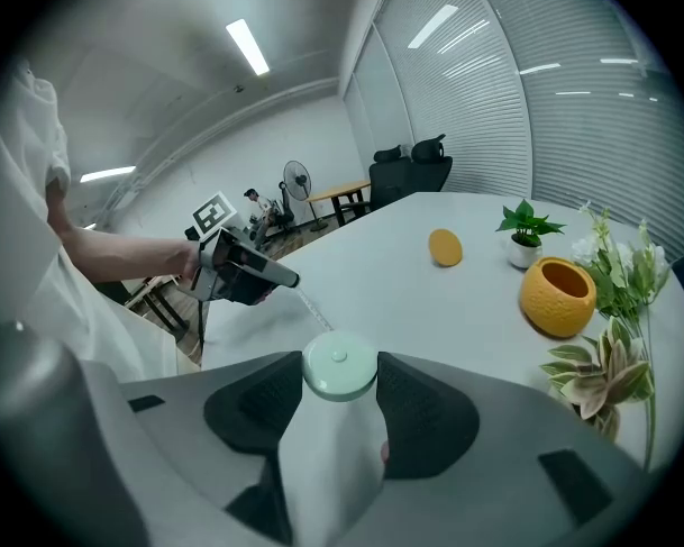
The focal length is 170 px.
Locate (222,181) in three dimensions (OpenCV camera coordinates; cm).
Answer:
(-263.9, -204.2, 301.2)

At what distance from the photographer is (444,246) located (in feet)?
0.906

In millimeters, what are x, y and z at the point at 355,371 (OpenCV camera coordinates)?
(8, 60, 97)

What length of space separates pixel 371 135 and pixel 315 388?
3.114m

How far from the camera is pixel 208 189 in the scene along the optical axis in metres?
2.986

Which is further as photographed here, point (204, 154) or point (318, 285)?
point (204, 154)

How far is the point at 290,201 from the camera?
3611mm

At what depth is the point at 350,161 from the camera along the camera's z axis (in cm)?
332.1

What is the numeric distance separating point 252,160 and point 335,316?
4.175 m

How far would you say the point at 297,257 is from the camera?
19.58 inches

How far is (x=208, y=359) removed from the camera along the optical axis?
23.8cm

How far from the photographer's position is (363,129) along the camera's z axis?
7.925 feet

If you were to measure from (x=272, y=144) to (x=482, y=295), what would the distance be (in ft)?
13.903

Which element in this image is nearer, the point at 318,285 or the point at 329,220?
the point at 318,285

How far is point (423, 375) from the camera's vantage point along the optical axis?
63mm

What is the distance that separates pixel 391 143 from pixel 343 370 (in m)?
2.428

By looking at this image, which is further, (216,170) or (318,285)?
(216,170)

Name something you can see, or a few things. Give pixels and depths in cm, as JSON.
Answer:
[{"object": "round pale-green tape measure case", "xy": [342, 367], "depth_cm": 9.9}]
